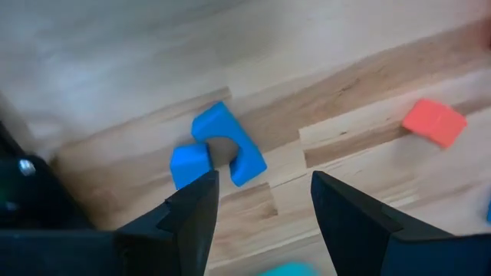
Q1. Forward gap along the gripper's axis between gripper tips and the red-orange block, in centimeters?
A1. 10.5 centimeters

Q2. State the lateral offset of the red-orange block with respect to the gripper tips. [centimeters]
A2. Right 14.8 centimeters

